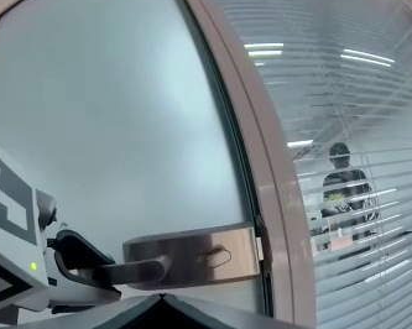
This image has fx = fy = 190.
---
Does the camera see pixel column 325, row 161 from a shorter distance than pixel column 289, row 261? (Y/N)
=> N.
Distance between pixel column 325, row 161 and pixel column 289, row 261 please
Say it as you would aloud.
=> Six inches.
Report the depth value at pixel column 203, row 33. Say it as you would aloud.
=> Fourteen inches.
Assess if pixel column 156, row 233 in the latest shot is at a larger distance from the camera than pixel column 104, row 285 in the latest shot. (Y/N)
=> Y.
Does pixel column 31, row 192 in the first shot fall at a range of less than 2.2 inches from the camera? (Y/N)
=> N.
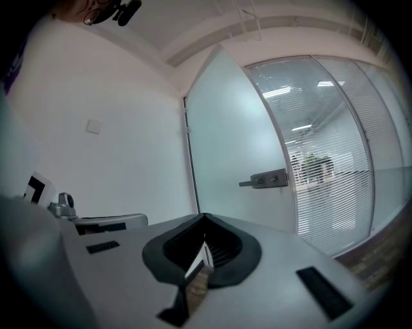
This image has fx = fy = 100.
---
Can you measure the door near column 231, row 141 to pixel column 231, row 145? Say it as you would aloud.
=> One inch.
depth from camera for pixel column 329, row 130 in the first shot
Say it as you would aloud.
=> Eleven inches.
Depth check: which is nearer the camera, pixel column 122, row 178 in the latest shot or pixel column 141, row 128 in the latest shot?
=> Pixel column 122, row 178 in the latest shot.
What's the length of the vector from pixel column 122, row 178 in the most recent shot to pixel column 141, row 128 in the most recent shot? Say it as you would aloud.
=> Sixteen inches.
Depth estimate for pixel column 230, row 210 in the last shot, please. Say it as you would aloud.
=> Twenty-five inches.
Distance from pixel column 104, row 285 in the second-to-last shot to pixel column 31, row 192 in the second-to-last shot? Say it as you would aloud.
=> Five inches.
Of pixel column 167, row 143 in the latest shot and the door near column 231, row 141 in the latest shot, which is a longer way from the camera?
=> Pixel column 167, row 143 in the latest shot.
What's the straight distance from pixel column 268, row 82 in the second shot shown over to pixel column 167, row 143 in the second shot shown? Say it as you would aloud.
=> Thirty-nine inches.
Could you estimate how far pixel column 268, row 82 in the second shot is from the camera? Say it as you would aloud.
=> Nineteen inches.
